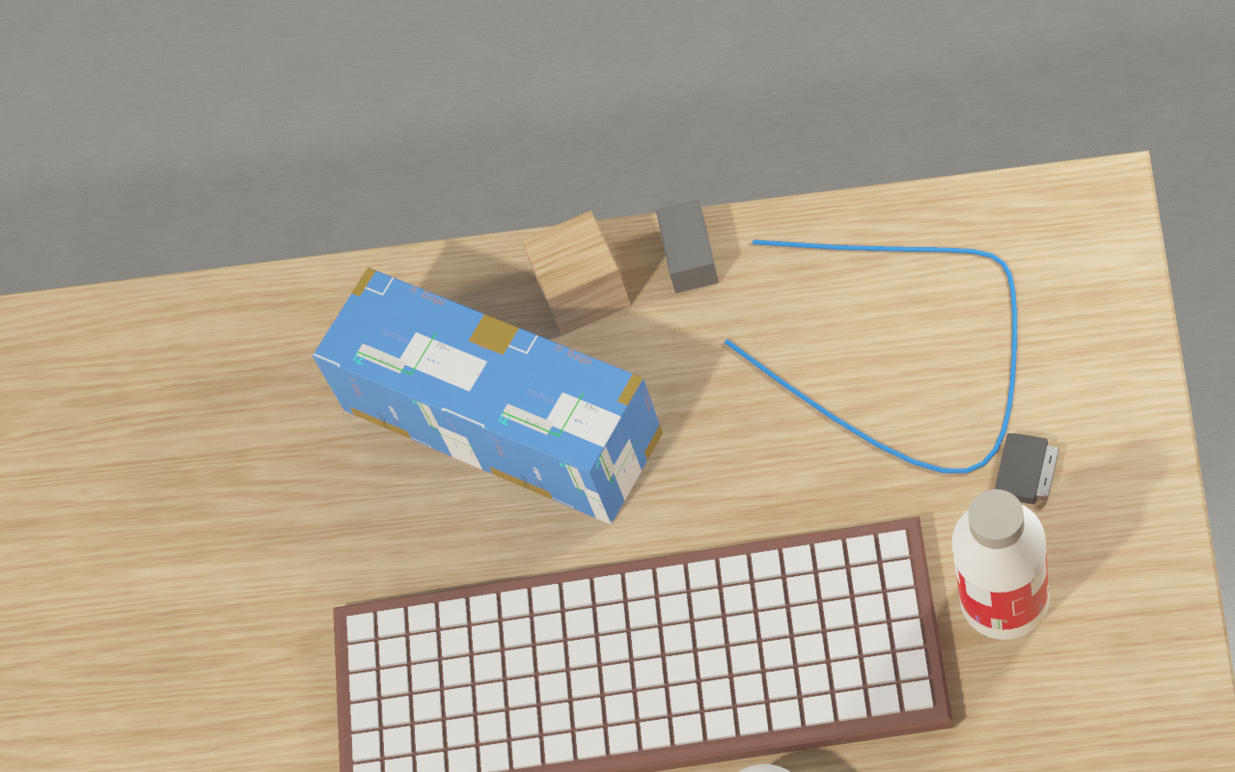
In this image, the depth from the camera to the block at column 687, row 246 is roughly 1.6 meters.
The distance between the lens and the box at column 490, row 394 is 1.5 meters.
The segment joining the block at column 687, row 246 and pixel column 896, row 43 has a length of 1.0 meters.
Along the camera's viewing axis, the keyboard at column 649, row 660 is 1.5 meters out.
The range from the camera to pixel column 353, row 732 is 1.5 meters.
